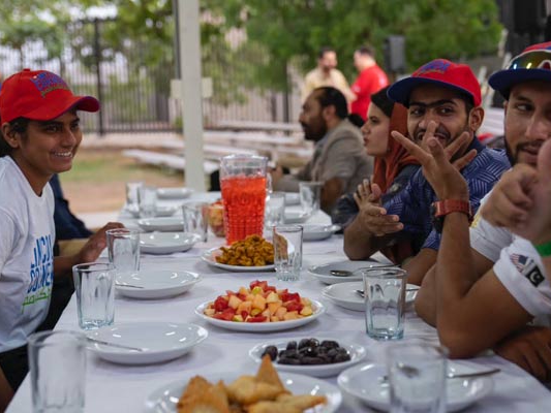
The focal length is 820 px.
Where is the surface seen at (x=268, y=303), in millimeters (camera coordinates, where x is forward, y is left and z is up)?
(1941, 17, -230)

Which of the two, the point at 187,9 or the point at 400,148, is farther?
the point at 187,9

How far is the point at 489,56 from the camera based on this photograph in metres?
11.9

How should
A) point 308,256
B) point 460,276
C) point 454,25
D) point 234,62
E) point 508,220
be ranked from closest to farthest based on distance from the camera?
1. point 508,220
2. point 460,276
3. point 308,256
4. point 454,25
5. point 234,62

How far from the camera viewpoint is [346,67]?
11388 millimetres

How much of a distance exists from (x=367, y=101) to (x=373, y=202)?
19.5 feet

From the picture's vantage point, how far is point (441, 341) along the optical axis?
170 cm

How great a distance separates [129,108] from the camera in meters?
16.8

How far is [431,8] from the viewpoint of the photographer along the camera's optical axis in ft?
36.3

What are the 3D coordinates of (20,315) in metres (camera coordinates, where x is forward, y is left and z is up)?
(2.34, 0.73, -0.31)

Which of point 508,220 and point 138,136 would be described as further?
point 138,136

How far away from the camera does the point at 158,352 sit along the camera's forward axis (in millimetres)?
1600

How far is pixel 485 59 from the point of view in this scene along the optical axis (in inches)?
401

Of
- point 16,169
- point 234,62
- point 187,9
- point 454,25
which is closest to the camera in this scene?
point 16,169

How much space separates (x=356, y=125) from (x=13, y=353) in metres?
3.42

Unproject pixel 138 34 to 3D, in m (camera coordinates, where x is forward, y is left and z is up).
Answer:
(13.14, 2.21, 2.76)

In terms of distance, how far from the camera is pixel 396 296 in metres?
1.76

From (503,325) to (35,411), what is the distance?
3.02ft

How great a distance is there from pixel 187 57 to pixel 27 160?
10.2 feet

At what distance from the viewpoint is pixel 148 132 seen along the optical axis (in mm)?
17075

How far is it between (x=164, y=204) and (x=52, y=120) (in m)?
1.88

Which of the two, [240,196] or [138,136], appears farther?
[138,136]

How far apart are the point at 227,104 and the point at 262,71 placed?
12.5 feet
